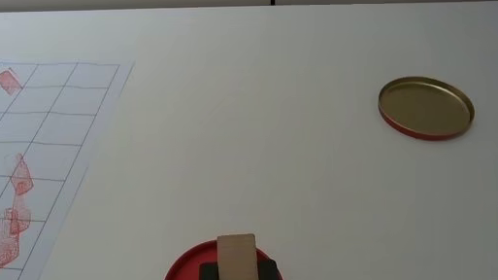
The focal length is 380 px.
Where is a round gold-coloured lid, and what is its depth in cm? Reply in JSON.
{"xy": [424, 107], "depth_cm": 28.8}
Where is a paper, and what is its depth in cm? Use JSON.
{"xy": [10, 130], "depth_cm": 29.3}
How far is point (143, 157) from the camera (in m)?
0.273
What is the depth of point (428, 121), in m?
0.280
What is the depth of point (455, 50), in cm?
32.9
